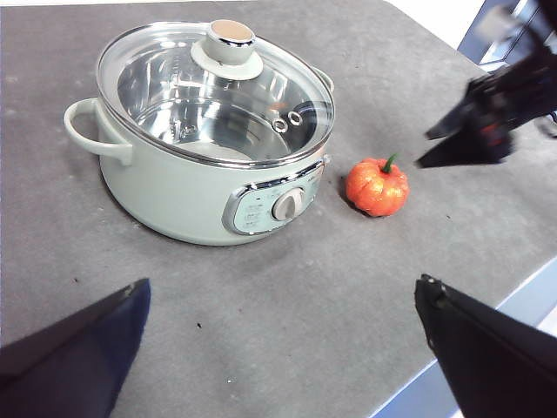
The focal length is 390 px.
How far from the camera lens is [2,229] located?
39.4 centimetres

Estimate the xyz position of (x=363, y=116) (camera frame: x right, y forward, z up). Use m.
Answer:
(0.139, 0.699, 0.165)

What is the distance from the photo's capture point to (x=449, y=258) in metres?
0.522

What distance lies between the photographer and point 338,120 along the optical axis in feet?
2.200

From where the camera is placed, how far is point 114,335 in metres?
0.106

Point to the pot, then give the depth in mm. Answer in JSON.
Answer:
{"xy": [200, 187], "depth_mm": 348}

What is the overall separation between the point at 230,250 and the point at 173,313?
0.312 ft

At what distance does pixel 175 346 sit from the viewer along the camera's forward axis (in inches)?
14.29

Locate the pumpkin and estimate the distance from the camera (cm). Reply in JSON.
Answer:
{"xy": [377, 187], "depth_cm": 50.2}

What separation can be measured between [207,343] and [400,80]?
0.674 metres

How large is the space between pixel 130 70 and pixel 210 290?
0.240m

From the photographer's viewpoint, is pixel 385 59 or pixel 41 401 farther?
pixel 385 59

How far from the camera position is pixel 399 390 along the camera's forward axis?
15.30 inches

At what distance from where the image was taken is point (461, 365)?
10.7cm

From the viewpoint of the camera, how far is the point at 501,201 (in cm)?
63.1

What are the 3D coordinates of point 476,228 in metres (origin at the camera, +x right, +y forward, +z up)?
(0.277, 0.575, -0.028)

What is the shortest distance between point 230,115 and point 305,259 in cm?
21.1

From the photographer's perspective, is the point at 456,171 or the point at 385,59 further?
the point at 385,59

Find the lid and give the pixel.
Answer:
[218, 92]

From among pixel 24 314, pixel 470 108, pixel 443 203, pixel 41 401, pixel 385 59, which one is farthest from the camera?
pixel 385 59
